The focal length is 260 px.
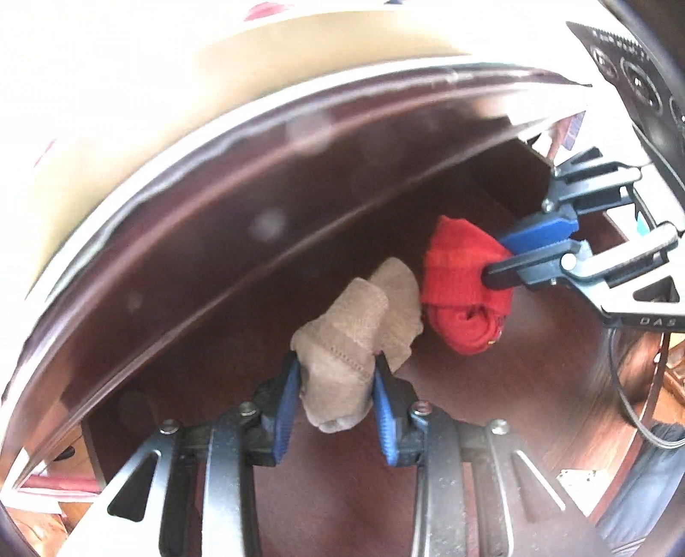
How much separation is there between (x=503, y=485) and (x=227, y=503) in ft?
0.201

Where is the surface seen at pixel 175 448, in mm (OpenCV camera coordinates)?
(-45, 43, 54)

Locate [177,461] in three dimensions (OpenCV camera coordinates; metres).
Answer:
(-0.043, 0.045, 0.050)

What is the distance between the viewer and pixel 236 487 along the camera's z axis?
43 mm

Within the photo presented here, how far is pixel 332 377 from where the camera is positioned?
9.1 centimetres

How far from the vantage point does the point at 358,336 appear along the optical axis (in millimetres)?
100

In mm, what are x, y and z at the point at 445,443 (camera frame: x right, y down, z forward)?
(29, 39, 56)

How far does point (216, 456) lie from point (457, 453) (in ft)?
0.195

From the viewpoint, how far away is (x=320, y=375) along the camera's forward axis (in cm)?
9.2

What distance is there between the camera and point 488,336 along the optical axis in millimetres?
114

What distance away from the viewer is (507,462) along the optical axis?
44 mm

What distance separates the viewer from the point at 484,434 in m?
0.060

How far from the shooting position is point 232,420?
0.066 metres

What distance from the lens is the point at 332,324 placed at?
10.3 cm
